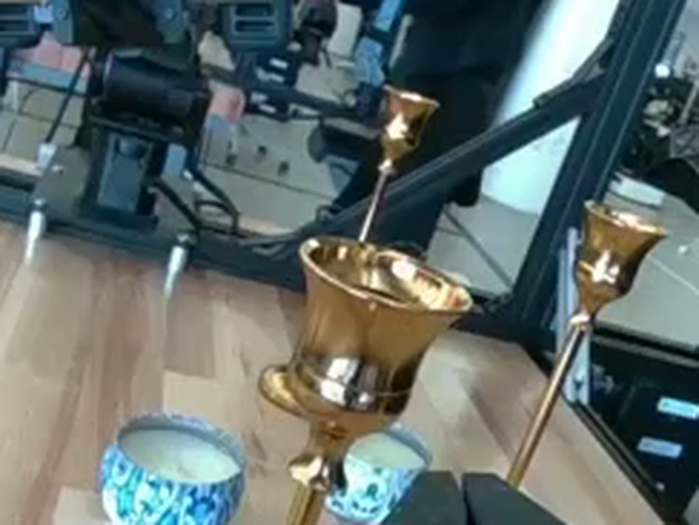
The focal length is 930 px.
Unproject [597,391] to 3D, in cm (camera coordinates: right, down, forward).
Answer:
(23.3, 12.1, 86.0)

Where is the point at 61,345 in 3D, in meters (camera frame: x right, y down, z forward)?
(-0.169, 0.050, 0.548)

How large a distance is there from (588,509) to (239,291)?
32.1 centimetres

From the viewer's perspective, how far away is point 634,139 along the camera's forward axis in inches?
31.65

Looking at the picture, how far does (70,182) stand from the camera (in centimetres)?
75.8

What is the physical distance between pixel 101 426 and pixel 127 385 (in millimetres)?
53

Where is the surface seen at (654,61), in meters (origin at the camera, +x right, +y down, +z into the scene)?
(0.247, -0.160, 0.765)

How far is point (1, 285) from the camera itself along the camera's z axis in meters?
0.603

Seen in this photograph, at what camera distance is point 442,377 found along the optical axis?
691 mm

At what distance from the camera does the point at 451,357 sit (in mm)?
740

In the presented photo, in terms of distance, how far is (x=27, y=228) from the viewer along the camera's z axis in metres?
0.716

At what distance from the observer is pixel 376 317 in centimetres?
15.9

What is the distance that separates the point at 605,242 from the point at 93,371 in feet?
1.034

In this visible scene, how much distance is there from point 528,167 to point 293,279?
253 millimetres

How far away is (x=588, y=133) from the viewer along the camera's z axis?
782mm

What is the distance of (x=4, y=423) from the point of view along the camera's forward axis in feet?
1.475

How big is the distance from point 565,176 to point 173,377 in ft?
1.322
